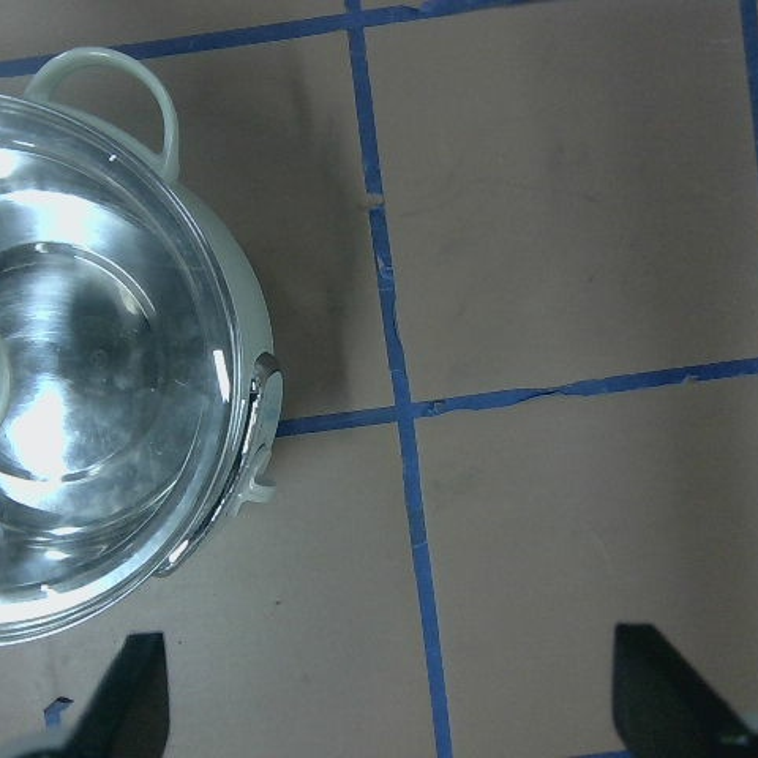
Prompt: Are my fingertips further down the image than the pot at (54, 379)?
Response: yes

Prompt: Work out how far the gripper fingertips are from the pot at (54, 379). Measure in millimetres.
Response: 244

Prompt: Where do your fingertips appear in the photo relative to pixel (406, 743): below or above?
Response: above

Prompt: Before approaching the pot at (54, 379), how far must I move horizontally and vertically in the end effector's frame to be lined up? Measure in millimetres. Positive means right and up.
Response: [-144, 36]

